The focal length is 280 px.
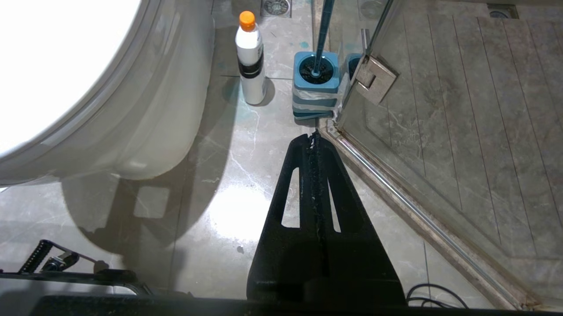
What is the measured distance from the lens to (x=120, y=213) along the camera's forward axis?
68.0cm

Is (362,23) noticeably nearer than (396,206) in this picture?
Yes

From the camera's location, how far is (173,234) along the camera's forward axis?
2.180ft

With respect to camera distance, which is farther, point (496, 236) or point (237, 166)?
point (237, 166)

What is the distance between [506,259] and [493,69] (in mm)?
440

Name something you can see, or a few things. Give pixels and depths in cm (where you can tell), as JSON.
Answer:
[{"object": "holder", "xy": [316, 83], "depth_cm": 61.3}, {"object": "metal hinge", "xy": [374, 79], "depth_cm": 46.1}, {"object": "orange cap", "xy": [247, 21], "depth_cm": 54.4}, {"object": "toilet bowl", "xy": [145, 109]}]

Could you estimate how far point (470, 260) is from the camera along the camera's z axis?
0.61 meters

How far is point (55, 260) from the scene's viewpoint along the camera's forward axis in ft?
1.63

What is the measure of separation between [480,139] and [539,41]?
160 millimetres

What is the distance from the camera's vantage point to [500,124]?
362 mm

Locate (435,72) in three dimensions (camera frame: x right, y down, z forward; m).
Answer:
(0.219, -0.118, 0.376)

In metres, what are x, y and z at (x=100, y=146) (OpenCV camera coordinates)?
(-0.230, -0.016, 0.367)

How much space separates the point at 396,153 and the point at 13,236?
2.937ft

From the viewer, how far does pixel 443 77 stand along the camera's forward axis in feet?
1.23

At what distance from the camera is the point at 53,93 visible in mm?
292

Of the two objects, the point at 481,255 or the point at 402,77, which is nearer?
the point at 402,77

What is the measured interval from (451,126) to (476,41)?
0.475ft

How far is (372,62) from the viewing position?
0.44 metres
